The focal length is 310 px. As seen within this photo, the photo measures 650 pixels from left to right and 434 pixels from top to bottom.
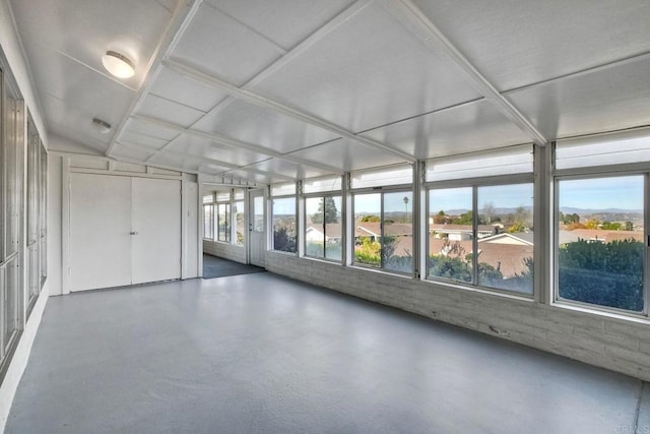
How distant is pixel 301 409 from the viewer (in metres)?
2.37

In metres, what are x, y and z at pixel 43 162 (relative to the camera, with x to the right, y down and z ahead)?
(-4.80, -0.93, 5.24)

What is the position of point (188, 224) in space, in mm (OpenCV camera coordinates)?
(-3224, 168, 7270)

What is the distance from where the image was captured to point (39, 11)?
7.21ft

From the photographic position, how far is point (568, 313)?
3350 mm

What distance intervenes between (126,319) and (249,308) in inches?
67.4

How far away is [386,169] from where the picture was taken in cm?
534

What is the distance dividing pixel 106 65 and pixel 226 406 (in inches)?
118

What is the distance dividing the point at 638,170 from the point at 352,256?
4.21 meters

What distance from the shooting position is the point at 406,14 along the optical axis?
65.6 inches

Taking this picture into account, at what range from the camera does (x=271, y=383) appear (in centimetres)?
272

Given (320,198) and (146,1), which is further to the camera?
(320,198)

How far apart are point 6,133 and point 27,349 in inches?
86.6

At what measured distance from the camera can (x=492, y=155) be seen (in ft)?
13.2

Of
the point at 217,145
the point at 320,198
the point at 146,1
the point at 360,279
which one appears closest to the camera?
the point at 146,1

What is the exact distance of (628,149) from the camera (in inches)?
121

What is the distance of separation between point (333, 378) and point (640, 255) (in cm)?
327

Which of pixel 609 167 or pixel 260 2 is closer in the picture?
pixel 260 2

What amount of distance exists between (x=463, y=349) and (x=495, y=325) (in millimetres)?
715

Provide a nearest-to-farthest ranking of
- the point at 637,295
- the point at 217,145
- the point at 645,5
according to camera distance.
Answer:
the point at 645,5
the point at 637,295
the point at 217,145

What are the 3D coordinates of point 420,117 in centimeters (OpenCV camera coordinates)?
(96, -99, 307)

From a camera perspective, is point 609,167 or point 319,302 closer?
point 609,167

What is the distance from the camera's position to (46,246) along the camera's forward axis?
18.0 feet
